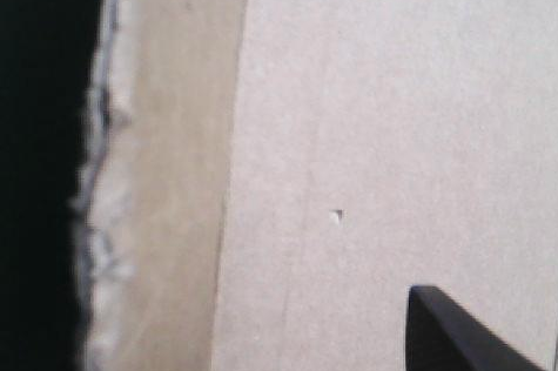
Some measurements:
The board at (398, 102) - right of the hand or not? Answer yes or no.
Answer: Yes
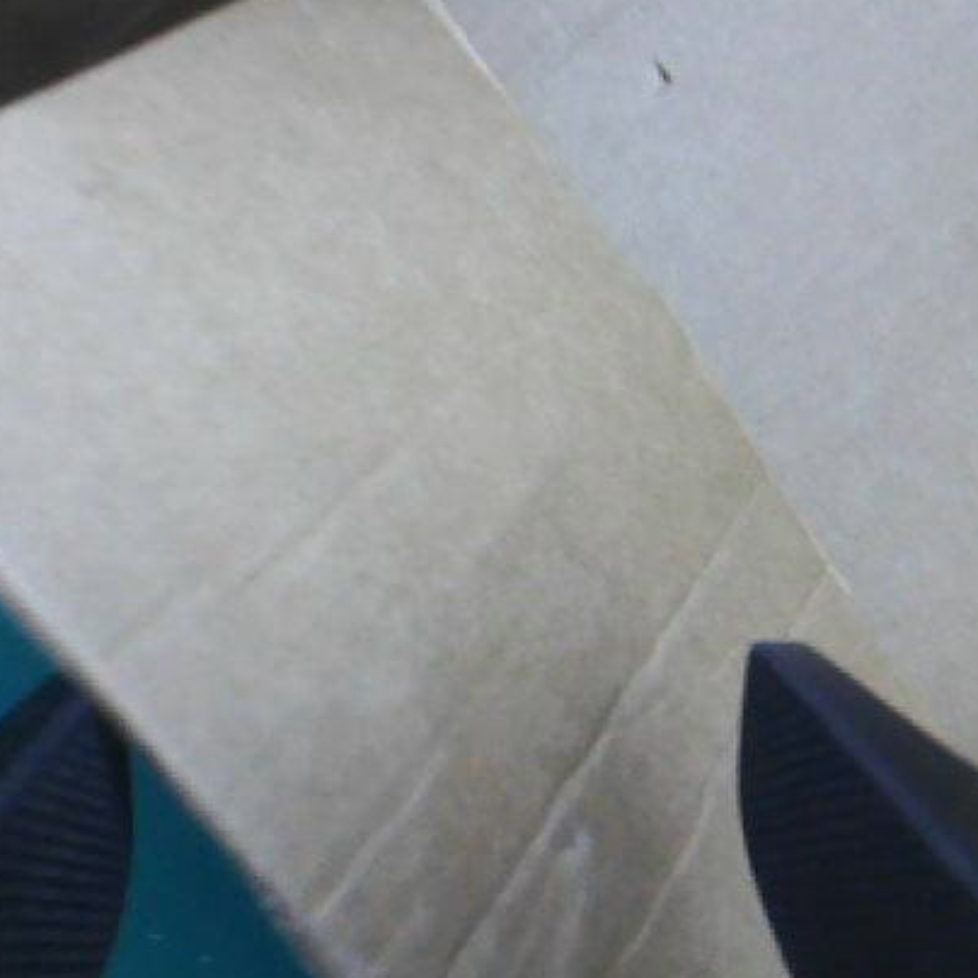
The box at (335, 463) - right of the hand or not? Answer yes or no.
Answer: No
